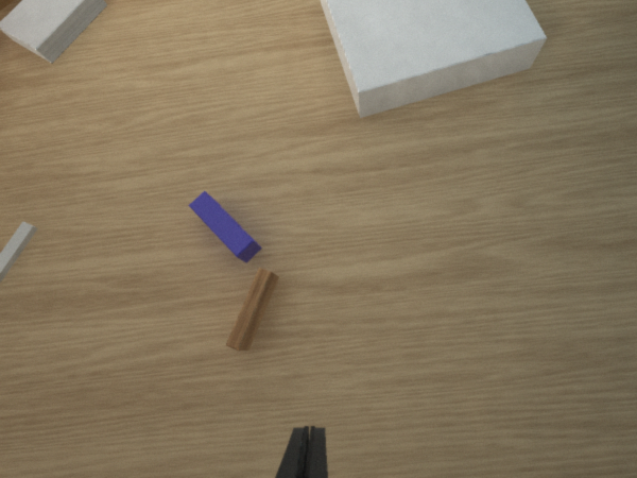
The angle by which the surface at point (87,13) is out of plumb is 0°.
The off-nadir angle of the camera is 17°.
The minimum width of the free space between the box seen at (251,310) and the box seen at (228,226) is 1.6 centimeters.
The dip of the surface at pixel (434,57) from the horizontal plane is 0°.
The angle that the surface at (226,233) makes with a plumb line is 90°.
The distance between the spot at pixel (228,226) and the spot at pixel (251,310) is 5.7 centimeters.
